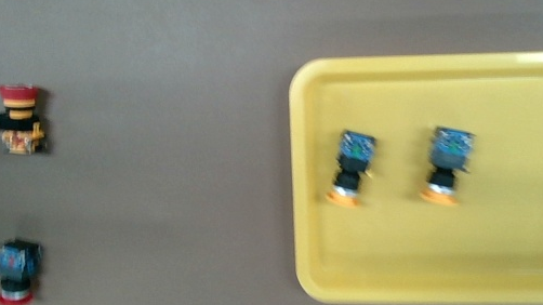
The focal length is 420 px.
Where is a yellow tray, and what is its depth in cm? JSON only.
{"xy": [531, 230], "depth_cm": 46.3}
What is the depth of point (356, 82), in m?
0.447
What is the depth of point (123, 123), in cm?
48.0
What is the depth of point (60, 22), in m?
0.462
